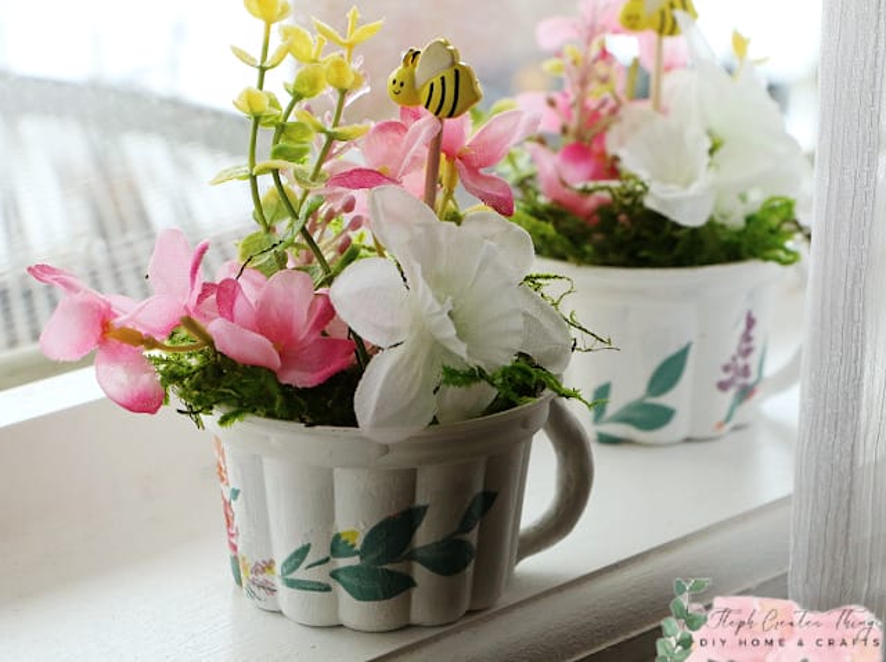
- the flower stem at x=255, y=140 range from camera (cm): 51
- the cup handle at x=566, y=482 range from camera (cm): 58
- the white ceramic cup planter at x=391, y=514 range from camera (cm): 53
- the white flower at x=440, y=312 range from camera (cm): 48
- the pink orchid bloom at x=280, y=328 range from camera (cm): 50
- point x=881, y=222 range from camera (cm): 52
